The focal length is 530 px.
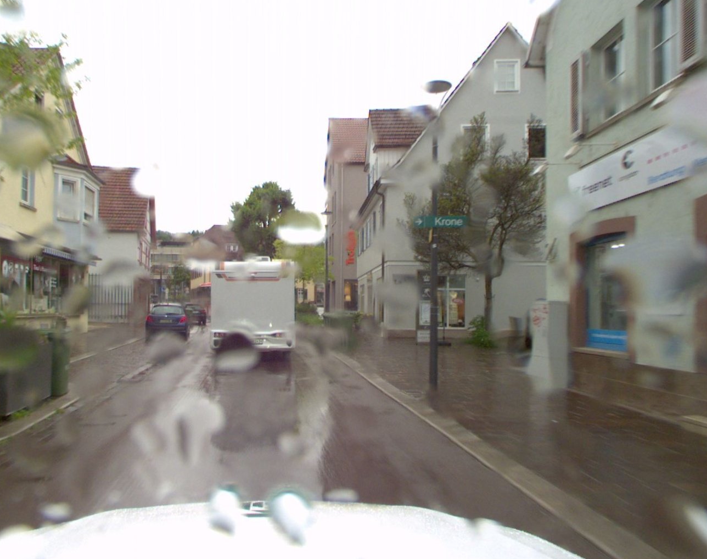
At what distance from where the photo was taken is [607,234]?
9172 millimetres

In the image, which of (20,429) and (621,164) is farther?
(621,164)

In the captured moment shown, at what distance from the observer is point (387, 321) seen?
22243 millimetres

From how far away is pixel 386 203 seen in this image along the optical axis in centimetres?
2276

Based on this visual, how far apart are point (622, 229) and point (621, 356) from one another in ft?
5.88

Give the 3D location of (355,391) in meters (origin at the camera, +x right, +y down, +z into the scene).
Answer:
(-0.05, 1.88, 9.15)

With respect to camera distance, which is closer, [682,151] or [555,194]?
[682,151]

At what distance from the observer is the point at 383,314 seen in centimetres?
2285

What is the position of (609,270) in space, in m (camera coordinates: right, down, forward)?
(4.37, -0.13, 10.51)

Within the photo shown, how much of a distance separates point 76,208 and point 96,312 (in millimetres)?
14339

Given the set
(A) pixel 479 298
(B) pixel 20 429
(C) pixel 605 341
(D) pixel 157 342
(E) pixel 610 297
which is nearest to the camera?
(B) pixel 20 429

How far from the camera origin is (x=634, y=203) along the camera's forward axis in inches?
325

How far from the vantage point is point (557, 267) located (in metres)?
10.4

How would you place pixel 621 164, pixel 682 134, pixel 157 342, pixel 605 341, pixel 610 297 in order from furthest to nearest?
pixel 157 342 → pixel 610 297 → pixel 605 341 → pixel 621 164 → pixel 682 134

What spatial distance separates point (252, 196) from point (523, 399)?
114 feet

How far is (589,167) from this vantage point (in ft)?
30.8

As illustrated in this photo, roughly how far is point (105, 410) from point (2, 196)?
10.4 metres

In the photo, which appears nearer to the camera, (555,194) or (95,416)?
(95,416)

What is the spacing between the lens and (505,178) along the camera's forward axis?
16.5m

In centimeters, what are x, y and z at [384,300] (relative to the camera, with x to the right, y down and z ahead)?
(106, 89, 2301)

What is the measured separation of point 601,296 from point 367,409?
5.08 meters

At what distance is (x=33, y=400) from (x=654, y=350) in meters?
8.34

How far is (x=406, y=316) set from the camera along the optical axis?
2216 centimetres
